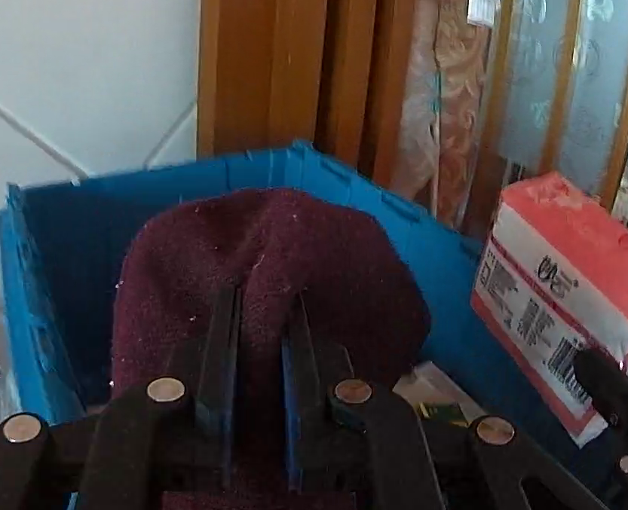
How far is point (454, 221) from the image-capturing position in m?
1.309

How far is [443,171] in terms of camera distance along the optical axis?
116.8 centimetres

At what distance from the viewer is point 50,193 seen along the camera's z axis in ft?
1.495

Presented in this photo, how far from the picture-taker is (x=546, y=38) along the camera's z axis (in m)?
1.108

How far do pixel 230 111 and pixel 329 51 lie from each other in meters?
0.234

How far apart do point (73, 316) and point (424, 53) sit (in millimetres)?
929

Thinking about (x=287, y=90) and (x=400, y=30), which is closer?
(x=287, y=90)

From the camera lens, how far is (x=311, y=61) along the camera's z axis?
752mm

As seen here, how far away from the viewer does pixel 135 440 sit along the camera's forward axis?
0.064 metres

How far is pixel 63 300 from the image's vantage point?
51.3cm

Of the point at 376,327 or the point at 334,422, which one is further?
the point at 376,327

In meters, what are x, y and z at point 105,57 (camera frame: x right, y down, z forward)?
(-0.327, -0.308, 0.631)

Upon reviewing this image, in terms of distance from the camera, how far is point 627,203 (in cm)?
291.4

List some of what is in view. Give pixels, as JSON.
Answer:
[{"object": "dark maroon knitted wool hat", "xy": [271, 261]}]

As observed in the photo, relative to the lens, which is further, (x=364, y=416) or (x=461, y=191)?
(x=461, y=191)

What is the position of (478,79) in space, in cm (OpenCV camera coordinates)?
(43.6, -43.2, 108.1)

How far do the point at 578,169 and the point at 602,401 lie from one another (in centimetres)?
125.9

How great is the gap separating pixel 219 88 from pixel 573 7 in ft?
3.260
